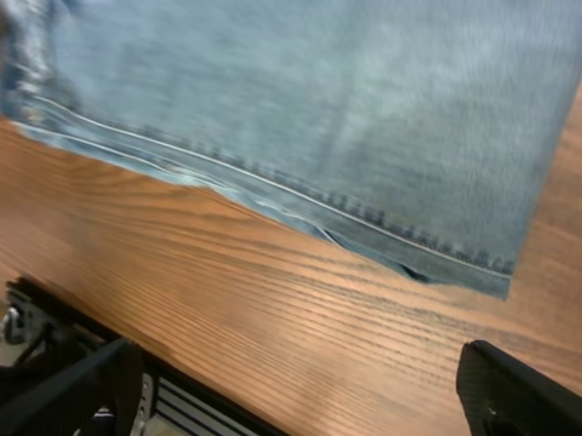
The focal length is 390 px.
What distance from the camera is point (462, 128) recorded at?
0.256m

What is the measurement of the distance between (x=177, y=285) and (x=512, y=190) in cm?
31.3

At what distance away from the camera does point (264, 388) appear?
38.9 centimetres

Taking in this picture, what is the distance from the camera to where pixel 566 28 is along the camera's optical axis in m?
0.220

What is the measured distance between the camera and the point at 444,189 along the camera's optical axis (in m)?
0.271

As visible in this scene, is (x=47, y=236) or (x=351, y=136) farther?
(x=47, y=236)

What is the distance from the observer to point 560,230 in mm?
247

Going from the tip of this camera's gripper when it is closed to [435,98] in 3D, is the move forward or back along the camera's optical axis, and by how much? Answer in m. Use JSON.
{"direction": "forward", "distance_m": 0.164}

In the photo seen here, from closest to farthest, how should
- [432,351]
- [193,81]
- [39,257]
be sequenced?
[432,351] → [193,81] → [39,257]

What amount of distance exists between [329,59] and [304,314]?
0.210 metres

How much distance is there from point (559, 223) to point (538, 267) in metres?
0.032

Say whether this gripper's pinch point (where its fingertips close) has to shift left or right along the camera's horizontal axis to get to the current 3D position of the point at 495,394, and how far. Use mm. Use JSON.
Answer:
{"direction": "right", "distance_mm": 39}

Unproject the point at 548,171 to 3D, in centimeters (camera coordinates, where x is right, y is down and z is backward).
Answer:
(16.2, -2.9, -24.2)

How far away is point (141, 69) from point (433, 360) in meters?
0.351

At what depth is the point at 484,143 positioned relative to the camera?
25.3cm

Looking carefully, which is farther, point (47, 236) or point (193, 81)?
point (47, 236)

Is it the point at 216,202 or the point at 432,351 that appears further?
the point at 216,202

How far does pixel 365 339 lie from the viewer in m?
0.327

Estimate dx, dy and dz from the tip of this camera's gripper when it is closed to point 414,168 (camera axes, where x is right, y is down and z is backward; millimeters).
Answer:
(85, -69, -181)

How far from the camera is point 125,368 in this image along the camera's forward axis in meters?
0.088

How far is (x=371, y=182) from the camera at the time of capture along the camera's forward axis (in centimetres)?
29.1

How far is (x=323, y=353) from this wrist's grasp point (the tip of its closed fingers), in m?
0.269

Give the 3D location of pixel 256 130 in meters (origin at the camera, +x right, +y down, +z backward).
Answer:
(-0.028, -0.071, -0.320)

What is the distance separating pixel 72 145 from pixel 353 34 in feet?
1.031

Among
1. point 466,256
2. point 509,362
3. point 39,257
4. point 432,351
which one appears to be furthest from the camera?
point 39,257

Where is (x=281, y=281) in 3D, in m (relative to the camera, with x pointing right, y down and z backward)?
(-0.008, 0.056, -0.348)

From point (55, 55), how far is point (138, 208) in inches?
6.85
